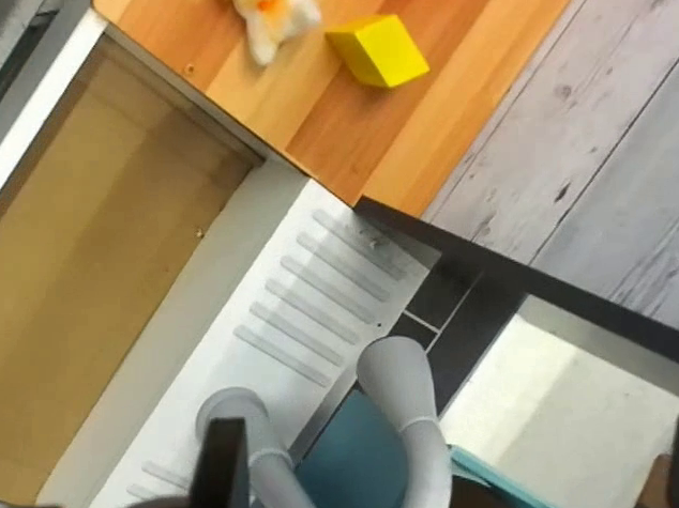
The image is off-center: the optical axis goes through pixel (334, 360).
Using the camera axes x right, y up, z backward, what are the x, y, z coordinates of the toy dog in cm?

[-2.9, 19.2, -42.8]

